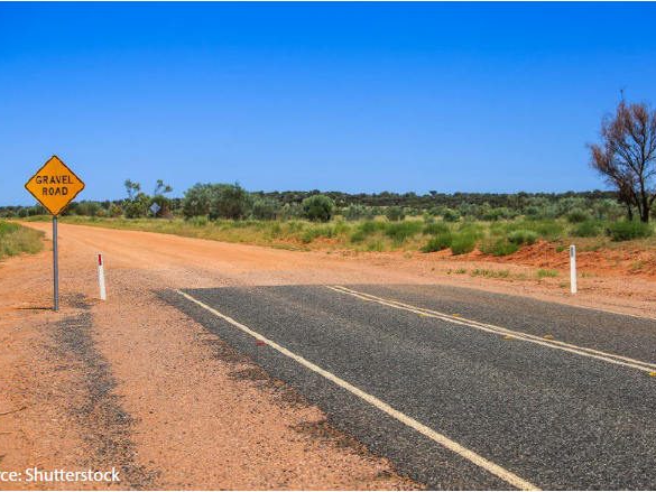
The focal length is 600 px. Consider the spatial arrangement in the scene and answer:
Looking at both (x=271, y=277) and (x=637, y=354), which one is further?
(x=271, y=277)

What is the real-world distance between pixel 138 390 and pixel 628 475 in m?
4.68

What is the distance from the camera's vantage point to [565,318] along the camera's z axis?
10.5 m

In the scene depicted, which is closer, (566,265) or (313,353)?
(313,353)

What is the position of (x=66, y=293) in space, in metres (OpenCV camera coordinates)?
(-6.38, 1.15, 14.70)

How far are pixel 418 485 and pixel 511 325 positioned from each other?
6.21 meters

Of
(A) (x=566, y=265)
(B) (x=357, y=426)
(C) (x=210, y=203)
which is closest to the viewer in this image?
(B) (x=357, y=426)

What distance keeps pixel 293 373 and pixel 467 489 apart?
3.24 metres

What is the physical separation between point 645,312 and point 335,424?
333 inches

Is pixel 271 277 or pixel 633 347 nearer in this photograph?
pixel 633 347

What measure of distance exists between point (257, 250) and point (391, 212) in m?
28.5

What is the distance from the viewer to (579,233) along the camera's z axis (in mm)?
24702

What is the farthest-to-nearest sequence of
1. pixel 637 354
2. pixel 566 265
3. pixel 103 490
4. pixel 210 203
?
pixel 210 203, pixel 566 265, pixel 637 354, pixel 103 490

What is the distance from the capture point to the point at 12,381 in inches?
270

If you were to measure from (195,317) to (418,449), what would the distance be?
6.97 meters

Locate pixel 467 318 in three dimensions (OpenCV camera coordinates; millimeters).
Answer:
(2433, 1275, 10504)

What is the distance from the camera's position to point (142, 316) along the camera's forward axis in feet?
36.6

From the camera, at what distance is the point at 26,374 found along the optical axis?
713cm

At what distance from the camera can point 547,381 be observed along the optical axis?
255 inches

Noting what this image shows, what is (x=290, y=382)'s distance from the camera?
260 inches

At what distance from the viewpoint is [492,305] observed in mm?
12125

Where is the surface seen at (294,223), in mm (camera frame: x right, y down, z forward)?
(-2402, -1600, 42981)

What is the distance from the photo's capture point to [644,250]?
20.1 meters
